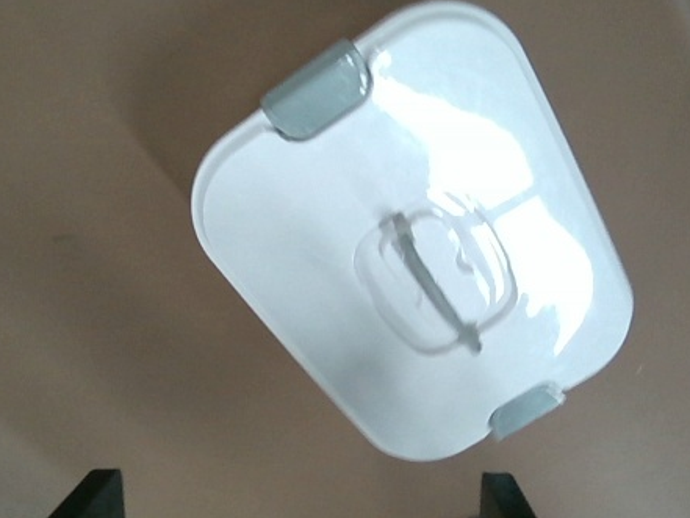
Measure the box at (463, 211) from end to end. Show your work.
Physical size: about 23.9 cm
Opposite edges: (284, 344), (565, 137)
Size in the image = sqrt((565 - 284)^2 + (344 - 137)^2) = 349 px
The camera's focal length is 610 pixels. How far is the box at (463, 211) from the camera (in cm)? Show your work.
Distance = focal length * physical size / size in the image = 610 * 23.9 / 349 = 41.8 cm
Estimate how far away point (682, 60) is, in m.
0.542
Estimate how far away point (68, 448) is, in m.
0.638
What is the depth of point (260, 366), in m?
0.627
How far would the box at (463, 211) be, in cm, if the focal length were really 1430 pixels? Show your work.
Distance = focal length * physical size / size in the image = 1430 * 23.9 / 349 = 97.9 cm
